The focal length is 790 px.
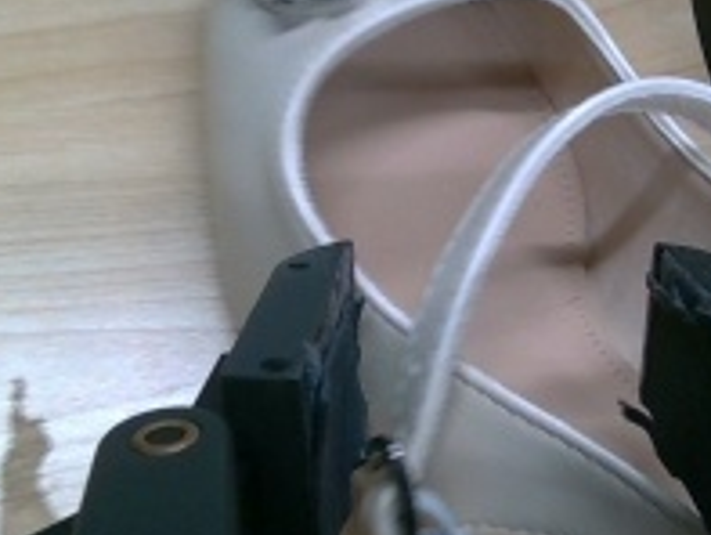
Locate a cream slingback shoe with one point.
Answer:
(456, 225)

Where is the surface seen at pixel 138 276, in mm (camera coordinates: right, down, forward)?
(-40, 2, 152)

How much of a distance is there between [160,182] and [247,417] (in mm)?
93

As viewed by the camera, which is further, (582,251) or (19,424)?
(582,251)

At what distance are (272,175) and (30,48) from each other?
0.07 meters

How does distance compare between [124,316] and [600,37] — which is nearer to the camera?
[124,316]

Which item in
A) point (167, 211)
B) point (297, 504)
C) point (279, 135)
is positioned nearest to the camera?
point (297, 504)

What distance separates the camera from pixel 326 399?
0.266ft

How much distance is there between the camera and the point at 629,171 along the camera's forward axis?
152mm

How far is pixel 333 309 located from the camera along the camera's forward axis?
9.1 cm

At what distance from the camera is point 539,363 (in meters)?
0.16

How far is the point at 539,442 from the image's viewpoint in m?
0.10

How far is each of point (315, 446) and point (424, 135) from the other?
10.7 cm

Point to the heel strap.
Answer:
(510, 204)

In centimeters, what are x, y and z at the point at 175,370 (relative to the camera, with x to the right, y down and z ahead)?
(-3.3, 1.9, 14.7)

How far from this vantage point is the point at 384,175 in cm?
16.7

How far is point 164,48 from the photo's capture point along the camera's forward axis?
0.17 metres

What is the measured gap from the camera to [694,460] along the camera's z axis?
0.09m

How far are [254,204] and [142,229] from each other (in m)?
0.03
